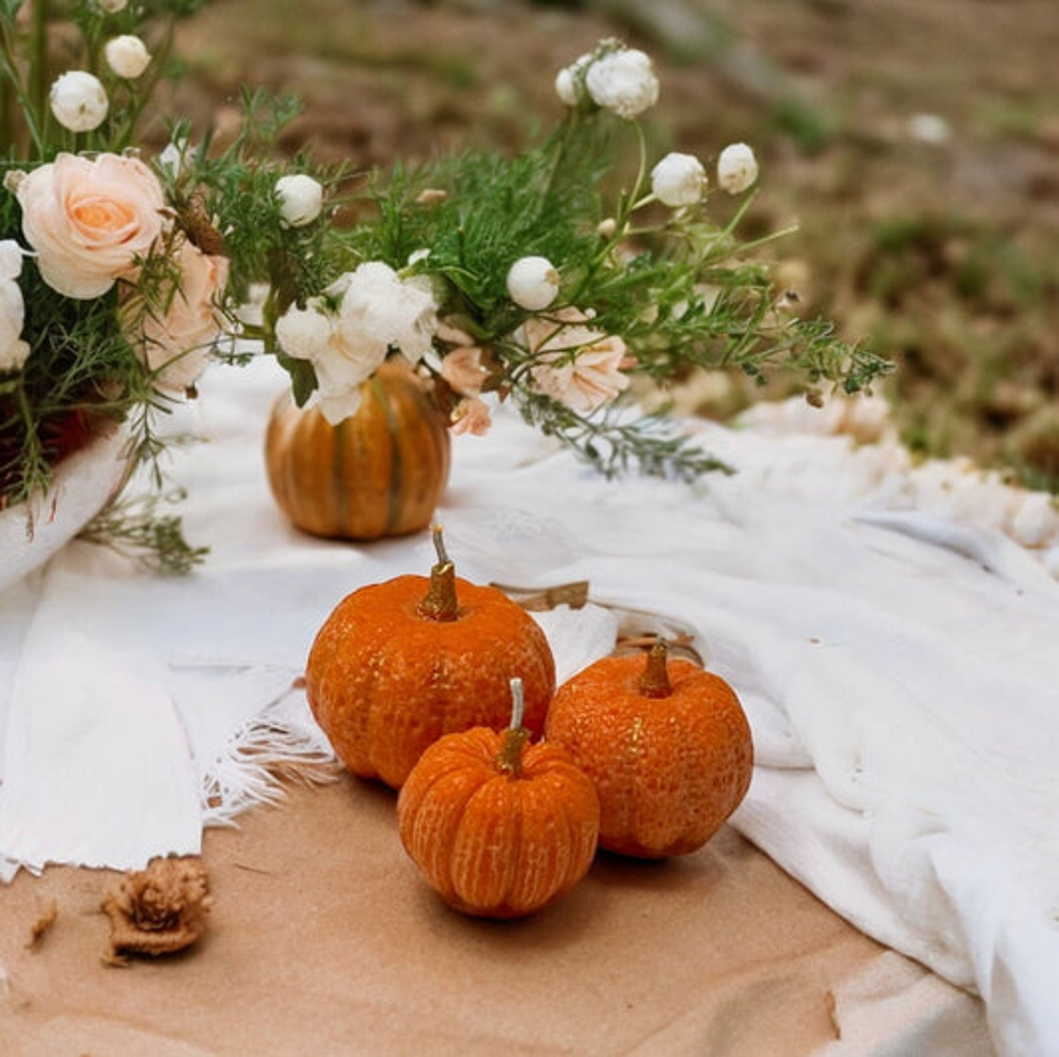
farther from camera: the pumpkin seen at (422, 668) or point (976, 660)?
Point (976, 660).
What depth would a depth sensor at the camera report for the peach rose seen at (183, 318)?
About 1.041 m.
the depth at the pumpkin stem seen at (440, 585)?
About 0.991 m.
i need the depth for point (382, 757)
About 0.986 m.
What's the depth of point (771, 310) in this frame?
About 1.088 m.
